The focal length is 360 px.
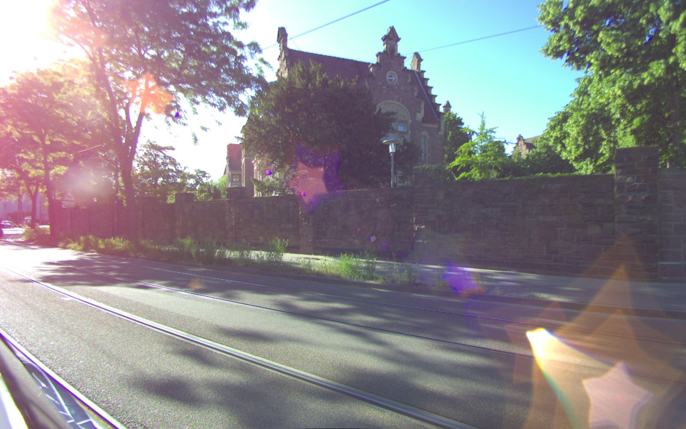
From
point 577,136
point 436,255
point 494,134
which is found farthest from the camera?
point 494,134

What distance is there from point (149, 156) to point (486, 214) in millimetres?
45129

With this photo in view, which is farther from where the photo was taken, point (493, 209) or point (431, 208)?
point (431, 208)

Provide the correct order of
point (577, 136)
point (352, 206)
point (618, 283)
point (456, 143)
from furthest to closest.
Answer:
1. point (456, 143)
2. point (577, 136)
3. point (352, 206)
4. point (618, 283)

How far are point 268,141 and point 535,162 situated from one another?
218 ft

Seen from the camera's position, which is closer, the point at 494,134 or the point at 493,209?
the point at 493,209

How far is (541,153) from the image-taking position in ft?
221

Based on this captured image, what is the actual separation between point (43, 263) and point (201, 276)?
8.72 m

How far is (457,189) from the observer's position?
993cm

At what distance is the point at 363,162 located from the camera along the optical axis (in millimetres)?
18534

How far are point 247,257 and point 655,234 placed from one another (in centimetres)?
985

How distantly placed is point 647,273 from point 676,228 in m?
1.02

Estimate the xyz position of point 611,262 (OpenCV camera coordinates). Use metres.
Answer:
(5.98, 1.06, 7.80)

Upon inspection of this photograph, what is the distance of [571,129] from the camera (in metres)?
15.1

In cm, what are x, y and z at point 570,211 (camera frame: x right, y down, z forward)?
(541, -3, 828)

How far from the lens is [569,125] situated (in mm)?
16418

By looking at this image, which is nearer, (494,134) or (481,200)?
(481,200)

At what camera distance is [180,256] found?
12.6 meters

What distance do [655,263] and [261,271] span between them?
29.6ft

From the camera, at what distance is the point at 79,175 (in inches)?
1424

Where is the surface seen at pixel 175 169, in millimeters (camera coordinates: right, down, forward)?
(-21458, -5604, 47274)

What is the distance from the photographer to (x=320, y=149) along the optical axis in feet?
58.4

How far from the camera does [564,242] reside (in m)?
8.32
